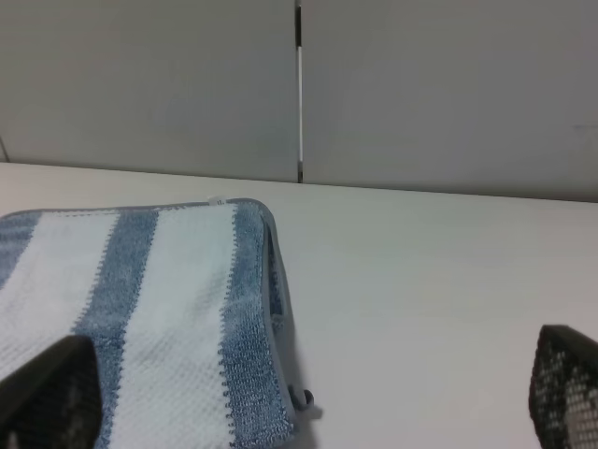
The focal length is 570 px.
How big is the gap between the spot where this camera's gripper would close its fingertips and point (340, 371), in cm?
37.5

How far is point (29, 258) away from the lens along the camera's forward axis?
576mm

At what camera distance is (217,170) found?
71.0 centimetres

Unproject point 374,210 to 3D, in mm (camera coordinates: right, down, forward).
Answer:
(84, -17, 656)

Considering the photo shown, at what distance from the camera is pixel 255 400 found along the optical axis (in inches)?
17.14

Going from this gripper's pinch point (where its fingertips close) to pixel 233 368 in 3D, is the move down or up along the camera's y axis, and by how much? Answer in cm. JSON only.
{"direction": "down", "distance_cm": 8.2}

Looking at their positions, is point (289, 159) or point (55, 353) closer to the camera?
point (55, 353)

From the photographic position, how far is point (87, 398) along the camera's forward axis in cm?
11.8

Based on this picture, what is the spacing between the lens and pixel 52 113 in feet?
2.22

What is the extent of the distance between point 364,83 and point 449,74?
8.6 cm

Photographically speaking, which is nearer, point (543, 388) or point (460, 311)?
point (543, 388)

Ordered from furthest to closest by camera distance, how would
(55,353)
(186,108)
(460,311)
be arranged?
(186,108) > (460,311) > (55,353)

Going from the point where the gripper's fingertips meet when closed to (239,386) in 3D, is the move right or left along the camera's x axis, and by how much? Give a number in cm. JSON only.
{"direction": "left", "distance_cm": 5.0}

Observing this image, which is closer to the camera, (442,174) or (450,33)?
(450,33)

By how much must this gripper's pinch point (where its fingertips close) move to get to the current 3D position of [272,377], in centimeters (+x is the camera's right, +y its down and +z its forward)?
(-2.5, 8.8, 32.2)

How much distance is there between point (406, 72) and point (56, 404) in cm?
53.9

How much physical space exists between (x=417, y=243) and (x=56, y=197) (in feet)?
1.38

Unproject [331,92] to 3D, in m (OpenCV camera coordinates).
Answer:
(0.032, -0.143, 0.611)

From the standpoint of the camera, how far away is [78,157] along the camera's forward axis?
72.1 cm

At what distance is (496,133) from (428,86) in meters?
0.10

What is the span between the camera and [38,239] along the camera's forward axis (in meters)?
0.60

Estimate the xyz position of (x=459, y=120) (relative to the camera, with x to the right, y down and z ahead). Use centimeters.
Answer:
(17.1, -11.4, 62.0)

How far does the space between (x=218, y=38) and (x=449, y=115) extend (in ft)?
0.84

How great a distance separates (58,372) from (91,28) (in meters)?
0.57

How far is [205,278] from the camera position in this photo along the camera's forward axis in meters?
0.54

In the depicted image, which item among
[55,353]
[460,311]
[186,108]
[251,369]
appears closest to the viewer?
[55,353]

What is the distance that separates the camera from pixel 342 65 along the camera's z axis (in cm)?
58.9
